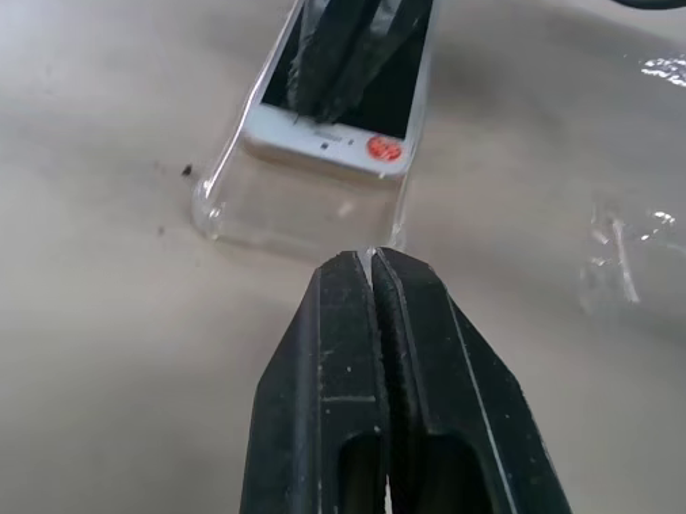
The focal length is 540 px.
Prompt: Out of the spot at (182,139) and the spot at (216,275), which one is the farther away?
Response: The spot at (182,139) is the farther one.

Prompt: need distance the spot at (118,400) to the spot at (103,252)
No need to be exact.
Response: I'd say 42mm.

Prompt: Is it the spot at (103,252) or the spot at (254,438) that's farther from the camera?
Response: The spot at (103,252) sits farther back.

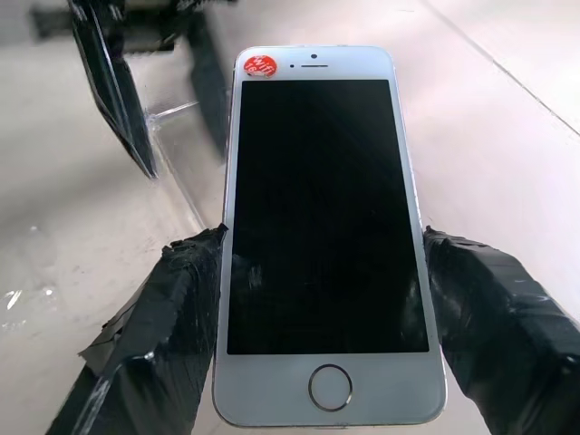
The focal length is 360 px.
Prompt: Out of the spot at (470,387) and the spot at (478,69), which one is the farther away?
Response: The spot at (478,69) is the farther one.

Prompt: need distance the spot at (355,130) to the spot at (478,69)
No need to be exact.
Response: I'd say 187mm.

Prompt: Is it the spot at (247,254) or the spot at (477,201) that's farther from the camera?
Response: The spot at (477,201) sits farther back.

